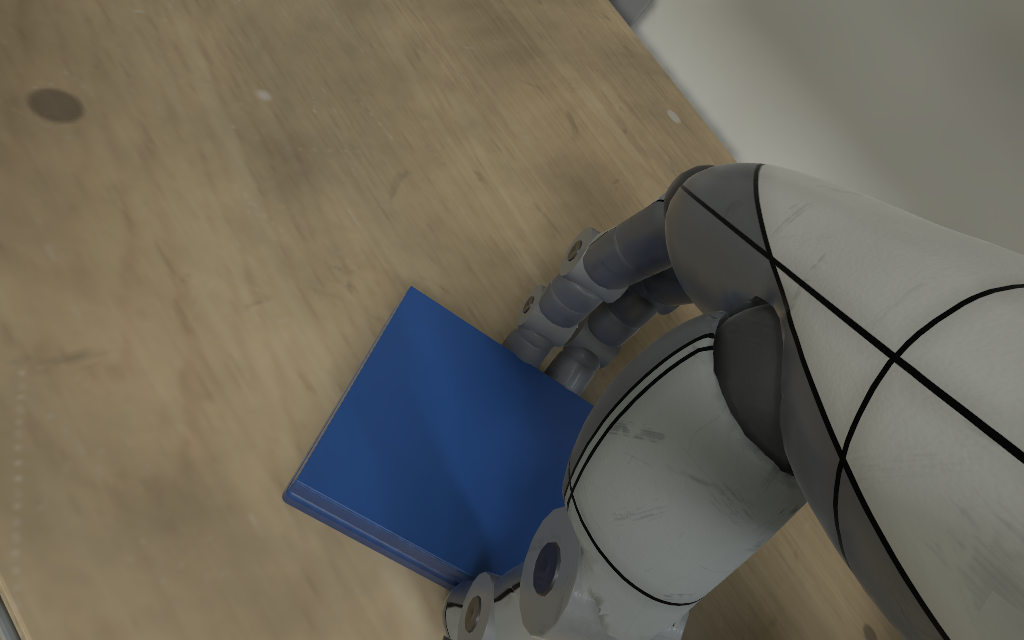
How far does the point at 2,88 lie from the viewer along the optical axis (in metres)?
0.174

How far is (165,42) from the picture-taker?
21.4 cm

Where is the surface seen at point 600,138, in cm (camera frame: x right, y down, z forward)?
(5.0, -10.2, 34.8)

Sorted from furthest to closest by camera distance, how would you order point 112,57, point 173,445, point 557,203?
point 557,203
point 112,57
point 173,445

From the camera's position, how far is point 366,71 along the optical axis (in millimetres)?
266

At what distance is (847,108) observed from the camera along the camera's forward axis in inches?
15.51

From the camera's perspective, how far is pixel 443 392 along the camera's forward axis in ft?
0.591

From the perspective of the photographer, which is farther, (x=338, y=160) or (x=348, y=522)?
(x=338, y=160)

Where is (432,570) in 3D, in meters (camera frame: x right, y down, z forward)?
(-0.021, 0.066, 0.163)

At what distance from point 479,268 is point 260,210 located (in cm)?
8.2

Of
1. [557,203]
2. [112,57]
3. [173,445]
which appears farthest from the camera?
[557,203]

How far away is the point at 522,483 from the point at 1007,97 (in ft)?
1.182

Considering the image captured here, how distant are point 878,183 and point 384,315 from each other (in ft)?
1.135

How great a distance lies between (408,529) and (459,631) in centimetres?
2.7

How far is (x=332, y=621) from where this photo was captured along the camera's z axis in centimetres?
15.1

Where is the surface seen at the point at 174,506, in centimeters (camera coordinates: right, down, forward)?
(-7.9, 4.4, 14.5)

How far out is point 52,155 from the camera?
0.565ft

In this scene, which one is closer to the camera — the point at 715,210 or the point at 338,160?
the point at 715,210

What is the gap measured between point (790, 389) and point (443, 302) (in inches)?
6.30

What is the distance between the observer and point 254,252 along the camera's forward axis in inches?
7.53

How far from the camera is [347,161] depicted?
233 mm

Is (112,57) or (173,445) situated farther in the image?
(112,57)

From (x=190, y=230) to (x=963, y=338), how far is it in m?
0.188
